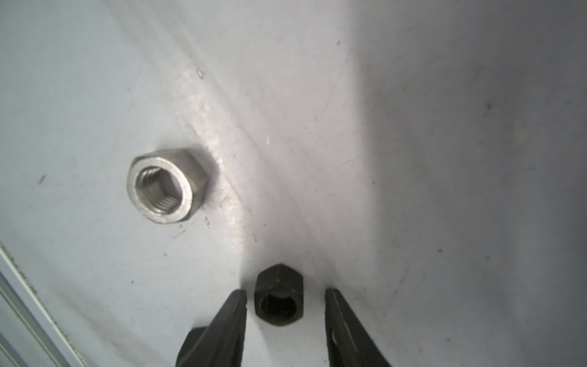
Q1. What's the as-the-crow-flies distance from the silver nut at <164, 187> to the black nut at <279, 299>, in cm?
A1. About 6.5 cm apart.

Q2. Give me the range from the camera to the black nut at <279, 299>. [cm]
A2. It's about 9.0 cm away.

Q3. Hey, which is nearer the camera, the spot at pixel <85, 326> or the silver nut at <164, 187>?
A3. The silver nut at <164, 187> is in front.

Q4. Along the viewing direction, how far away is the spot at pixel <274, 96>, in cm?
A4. Estimated at 7.1 cm.

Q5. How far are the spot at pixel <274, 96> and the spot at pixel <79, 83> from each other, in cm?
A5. Around 7.1 cm, point to point.

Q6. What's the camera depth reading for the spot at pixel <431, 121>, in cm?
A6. That's 7.1 cm.

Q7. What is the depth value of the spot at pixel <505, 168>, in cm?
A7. Estimated at 7.4 cm.

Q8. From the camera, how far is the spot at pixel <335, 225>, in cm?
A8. 8.4 cm or so.

